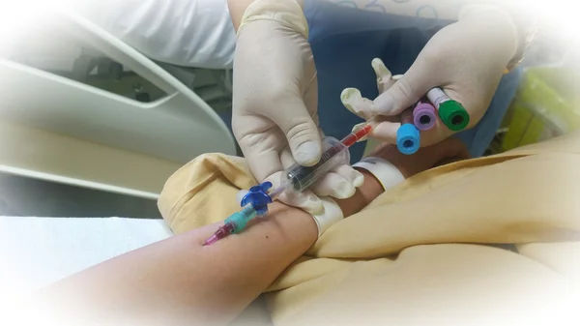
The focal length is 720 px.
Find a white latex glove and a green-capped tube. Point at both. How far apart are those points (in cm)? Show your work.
White latex glove: pixel (449, 71), depth: about 55.2 cm
Green-capped tube: pixel (449, 109), depth: about 51.5 cm
Gap in the image plane: about 3.4 cm
Depth gap = 55.2 - 51.5 = 3.7 cm
Straight-line distance = sqrt(gap in the image plane^2 + depth gap^2) = sqrt(3.4^2 + 3.7^2) = 5.0 cm
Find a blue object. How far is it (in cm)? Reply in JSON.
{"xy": [258, 197], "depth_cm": 50.5}
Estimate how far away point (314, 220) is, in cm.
53.1
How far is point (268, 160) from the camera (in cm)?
56.0
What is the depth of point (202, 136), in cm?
73.6
